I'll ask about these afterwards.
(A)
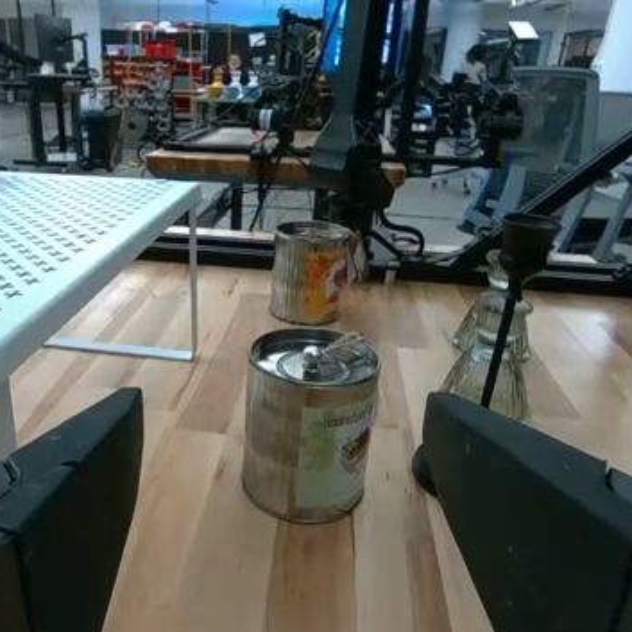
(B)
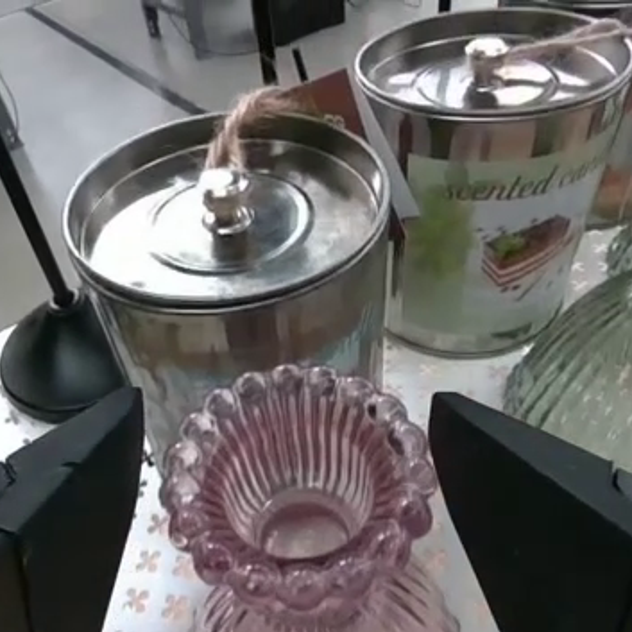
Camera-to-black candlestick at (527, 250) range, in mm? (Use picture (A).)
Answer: 310 millimeters
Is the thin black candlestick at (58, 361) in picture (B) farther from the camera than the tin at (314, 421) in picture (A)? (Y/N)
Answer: N
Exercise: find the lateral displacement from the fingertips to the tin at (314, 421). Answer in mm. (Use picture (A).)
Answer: 29 millimeters to the right
